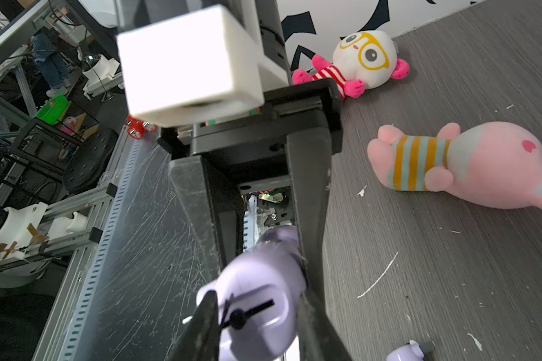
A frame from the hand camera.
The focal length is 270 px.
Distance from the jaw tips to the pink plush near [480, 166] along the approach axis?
20.4 cm
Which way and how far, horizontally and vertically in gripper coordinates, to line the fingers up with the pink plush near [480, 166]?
24.0 cm right; 6.8 cm down
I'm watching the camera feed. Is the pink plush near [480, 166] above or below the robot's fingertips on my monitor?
above
